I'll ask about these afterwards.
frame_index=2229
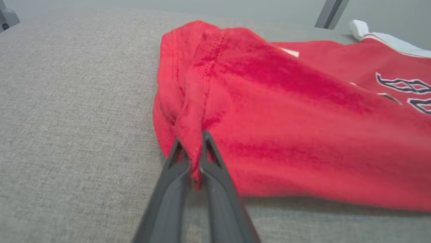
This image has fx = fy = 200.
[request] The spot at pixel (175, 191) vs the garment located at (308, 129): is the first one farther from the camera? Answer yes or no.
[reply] no
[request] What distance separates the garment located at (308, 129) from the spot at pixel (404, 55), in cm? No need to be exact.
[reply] 24 cm
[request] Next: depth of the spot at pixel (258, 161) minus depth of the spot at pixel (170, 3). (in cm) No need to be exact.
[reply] -45 cm
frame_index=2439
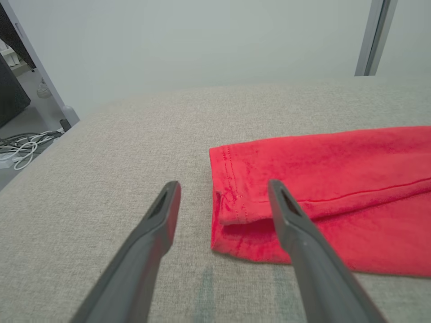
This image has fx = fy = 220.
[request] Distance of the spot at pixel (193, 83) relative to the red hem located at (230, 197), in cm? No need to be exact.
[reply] 63 cm
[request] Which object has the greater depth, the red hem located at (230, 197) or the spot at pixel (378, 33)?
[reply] the spot at pixel (378, 33)
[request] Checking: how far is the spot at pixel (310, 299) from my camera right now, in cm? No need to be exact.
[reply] 6 cm
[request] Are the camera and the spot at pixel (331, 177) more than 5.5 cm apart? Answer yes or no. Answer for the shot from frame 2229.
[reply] yes
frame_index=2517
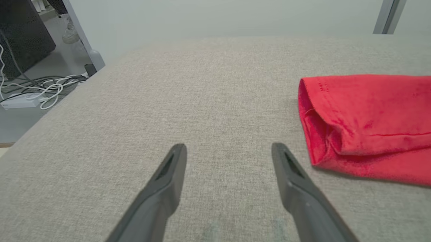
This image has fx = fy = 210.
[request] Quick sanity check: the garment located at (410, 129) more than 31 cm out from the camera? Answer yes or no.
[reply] no
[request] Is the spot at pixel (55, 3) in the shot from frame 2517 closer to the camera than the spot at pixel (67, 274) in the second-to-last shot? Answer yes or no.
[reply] no
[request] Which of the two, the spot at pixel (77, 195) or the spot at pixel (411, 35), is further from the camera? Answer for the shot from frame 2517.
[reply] the spot at pixel (411, 35)
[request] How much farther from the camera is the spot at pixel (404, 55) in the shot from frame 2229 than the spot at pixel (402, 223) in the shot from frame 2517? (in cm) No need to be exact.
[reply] 15 cm
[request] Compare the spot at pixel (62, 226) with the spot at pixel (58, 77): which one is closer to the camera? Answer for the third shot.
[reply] the spot at pixel (62, 226)
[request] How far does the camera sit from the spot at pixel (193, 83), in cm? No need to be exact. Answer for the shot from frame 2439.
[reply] 71 cm
